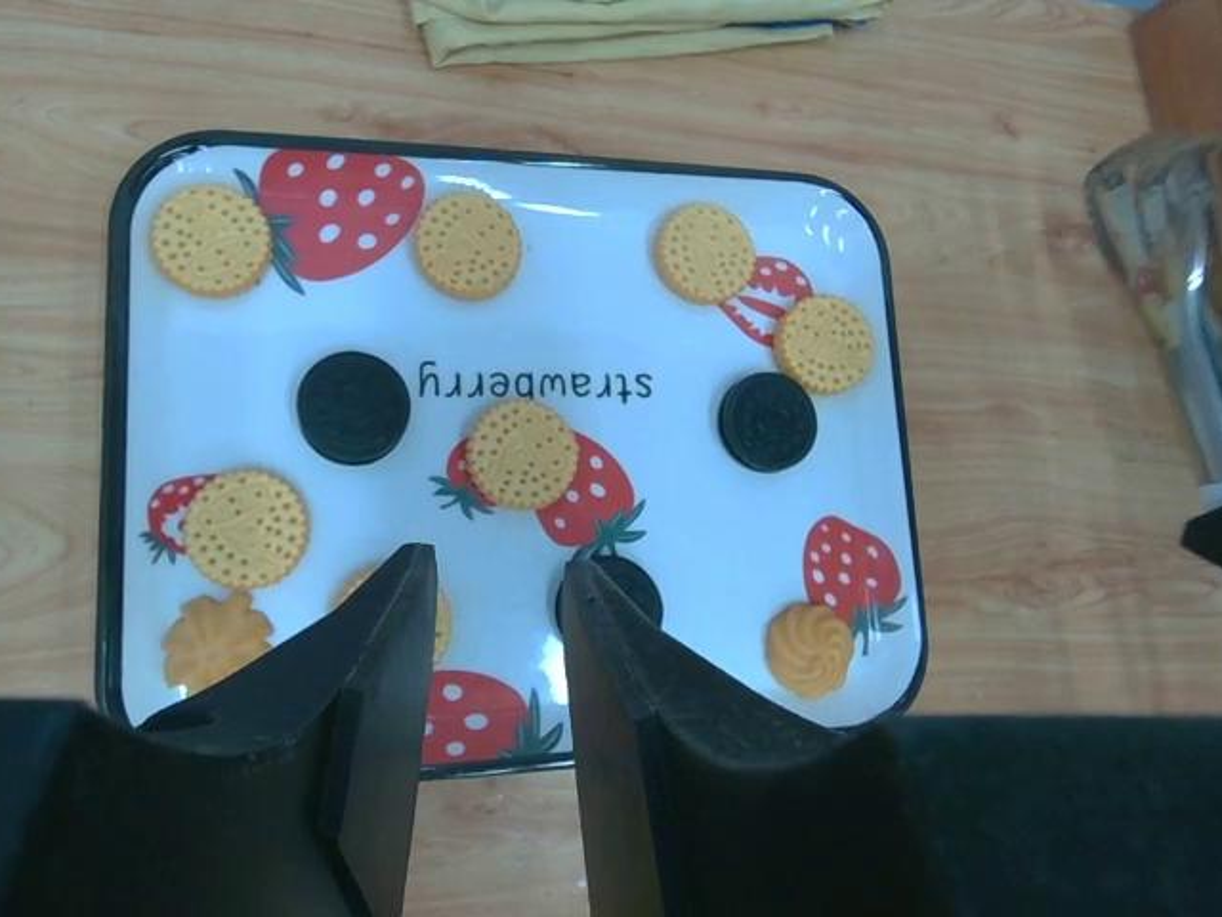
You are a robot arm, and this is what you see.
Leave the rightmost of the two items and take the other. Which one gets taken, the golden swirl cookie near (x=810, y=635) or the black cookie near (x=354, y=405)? the black cookie
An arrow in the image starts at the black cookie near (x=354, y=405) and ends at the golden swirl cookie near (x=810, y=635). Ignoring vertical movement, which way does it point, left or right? right
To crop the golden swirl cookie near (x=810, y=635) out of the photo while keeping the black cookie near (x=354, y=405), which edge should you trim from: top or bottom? bottom
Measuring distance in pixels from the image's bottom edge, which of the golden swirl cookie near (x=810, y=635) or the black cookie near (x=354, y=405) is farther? the black cookie
